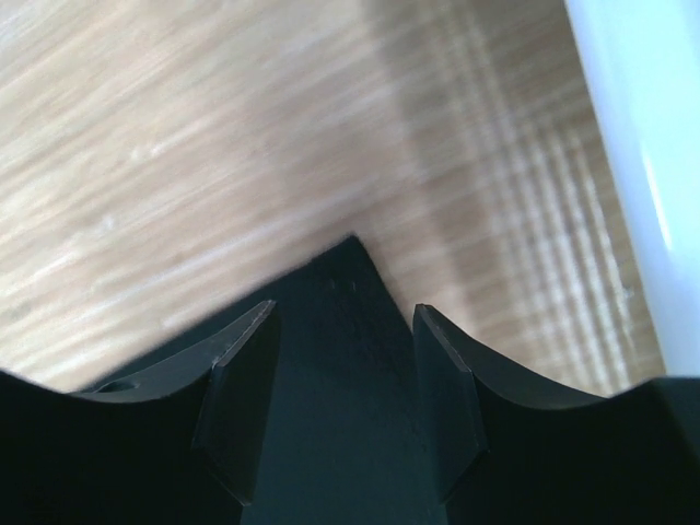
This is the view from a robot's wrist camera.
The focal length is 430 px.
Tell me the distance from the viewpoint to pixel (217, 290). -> ~18.3 centimetres
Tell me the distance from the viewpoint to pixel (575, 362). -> ~16.2 centimetres
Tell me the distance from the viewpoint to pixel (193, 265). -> ~18.2 centimetres
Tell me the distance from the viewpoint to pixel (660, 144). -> ~12.6 centimetres
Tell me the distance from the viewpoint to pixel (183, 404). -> ~6.6 centimetres
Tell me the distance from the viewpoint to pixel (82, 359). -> ~20.3 centimetres
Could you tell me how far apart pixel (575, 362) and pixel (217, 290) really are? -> ~14.7 centimetres
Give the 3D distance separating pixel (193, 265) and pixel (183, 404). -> ~12.5 centimetres
